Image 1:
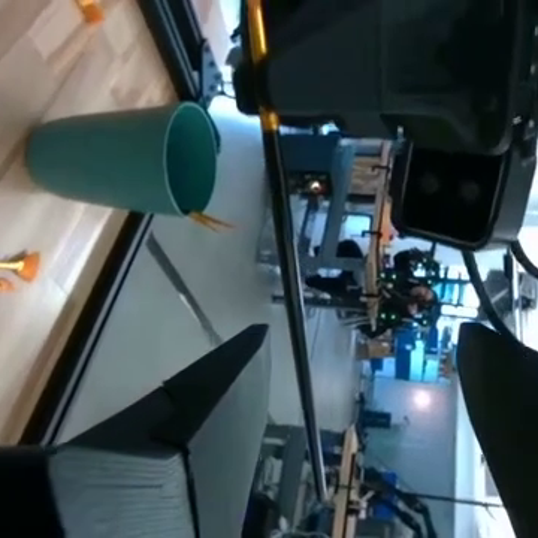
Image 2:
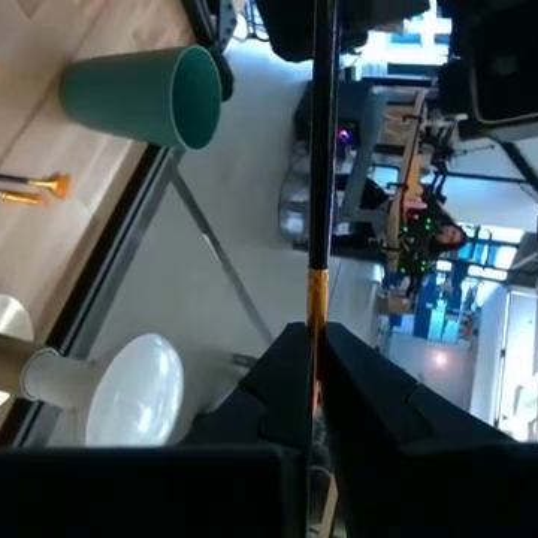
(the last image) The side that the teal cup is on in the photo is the left.
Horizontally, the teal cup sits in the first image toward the left.
